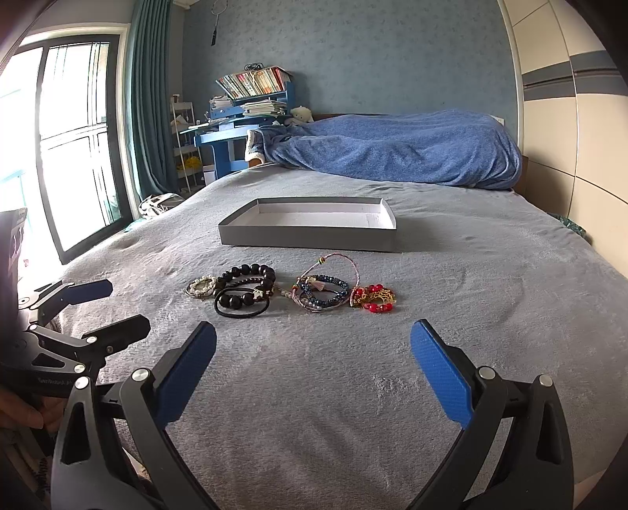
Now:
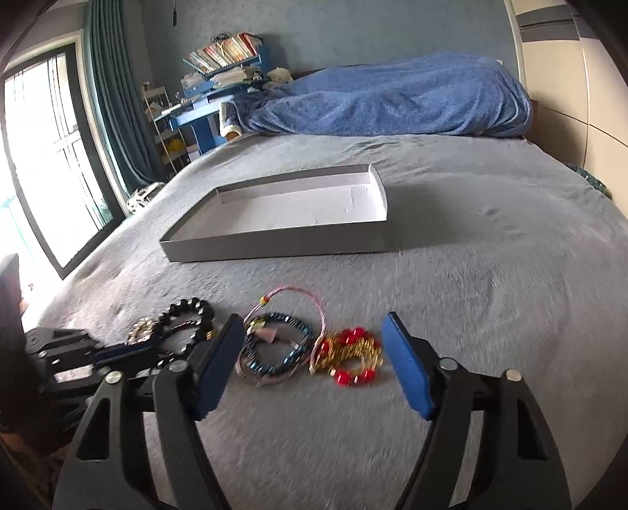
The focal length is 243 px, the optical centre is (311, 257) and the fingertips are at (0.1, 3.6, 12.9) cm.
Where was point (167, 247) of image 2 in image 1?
[223, 230]
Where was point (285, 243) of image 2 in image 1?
[322, 238]
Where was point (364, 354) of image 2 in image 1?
[384, 297]
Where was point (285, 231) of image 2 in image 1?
[323, 228]
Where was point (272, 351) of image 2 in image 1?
[322, 295]
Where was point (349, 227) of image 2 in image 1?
[370, 230]
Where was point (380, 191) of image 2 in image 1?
[389, 216]
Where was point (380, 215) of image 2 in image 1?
[391, 227]
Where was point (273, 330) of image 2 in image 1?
[322, 283]
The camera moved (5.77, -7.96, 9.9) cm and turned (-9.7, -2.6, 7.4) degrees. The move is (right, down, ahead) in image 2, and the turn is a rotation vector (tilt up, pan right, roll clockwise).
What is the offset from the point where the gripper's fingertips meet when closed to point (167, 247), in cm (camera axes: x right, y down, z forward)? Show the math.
In image 1: (223, 230)
Lens distortion: too large to triangulate
Estimated depth ≈ 28.8 cm
Right of the camera ≈ -19.6 cm
Down from the camera ≈ -1.3 cm
From the fingertips = (right, down, depth) - fingertips = (-19.6, -1.3, 28.8) - (0.1, 3.6, 12.9) = (-19.7, -4.9, 15.9) cm
Between the fingers? no
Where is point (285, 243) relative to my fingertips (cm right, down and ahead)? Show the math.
In image 1: (322, 238)
Lens distortion: small
Corrected for the turn = (322, 238) rotated by (9.7, 2.6, -7.4) degrees = (328, 194)
Parallax in y = 194 - 243 = -49 px
Pixels from centre = 194 - 257 = -63 px
Depth = (focal length * move down - pixels from centre * move ahead) / parallax = (243 * (-7.96) - (-63) * 9.9) / (-49) = (-1934.28 - (-623.7)) / (-49) = -1310.58 / (-49) = 26.7 cm
Right of the camera = (x - centre x) * depth / focal length = (285 - 311) * 26.7 / 243 = -2.9 cm
Down from the camera = (y - centre y) * depth / focal length = (243 - 257) * 26.7 / 243 = -1.5 cm
From the fingertips = (right, down, depth) - fingertips = (-2.9, -1.5, 26.7) - (0.1, 3.6, 12.9) = (-3.0, -5.1, 13.8) cm
Between the fingers? no
